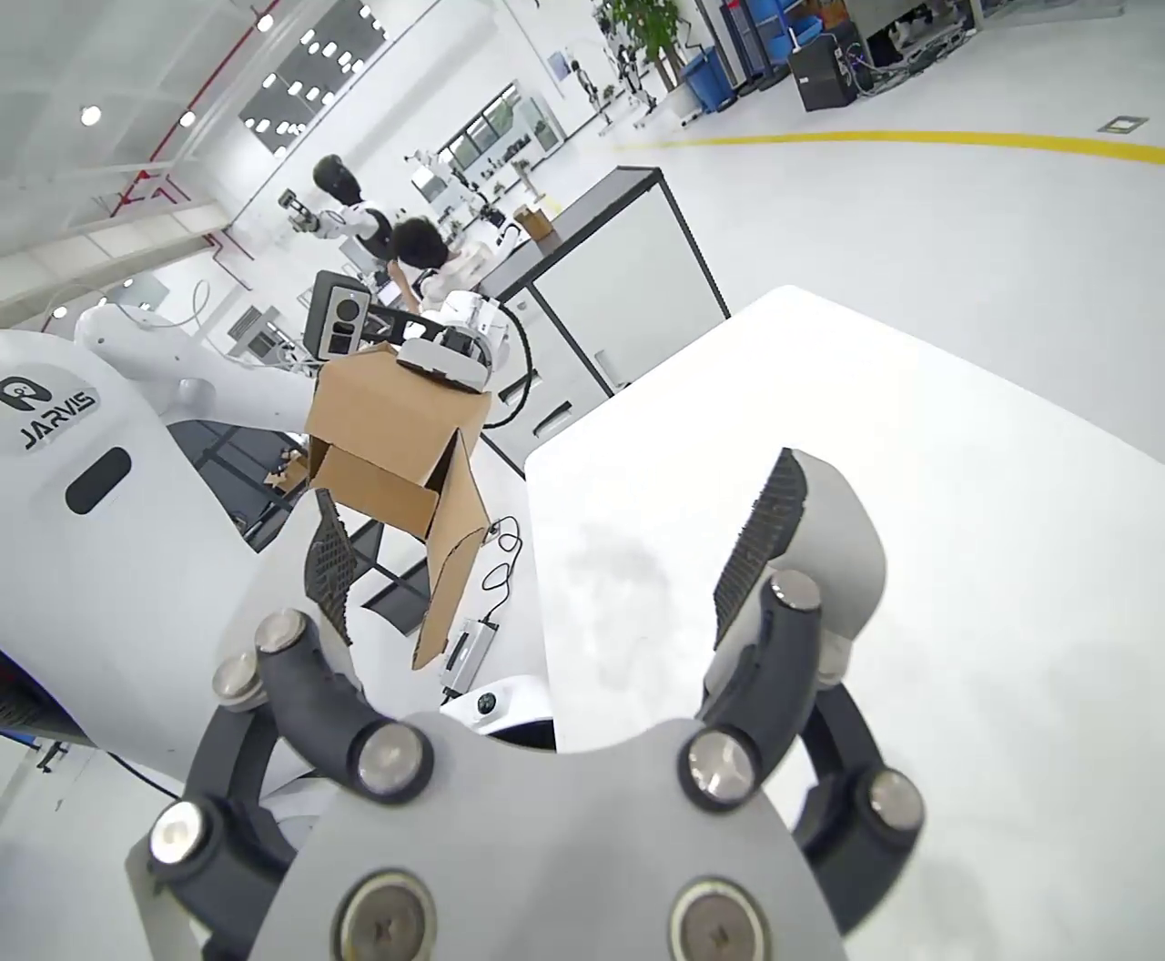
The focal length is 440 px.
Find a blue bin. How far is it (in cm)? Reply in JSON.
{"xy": [702, 75], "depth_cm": 404.5}
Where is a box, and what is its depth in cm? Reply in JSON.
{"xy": [394, 439], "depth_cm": 24.1}
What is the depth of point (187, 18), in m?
4.409
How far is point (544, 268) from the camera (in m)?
1.009
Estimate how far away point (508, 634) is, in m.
1.495
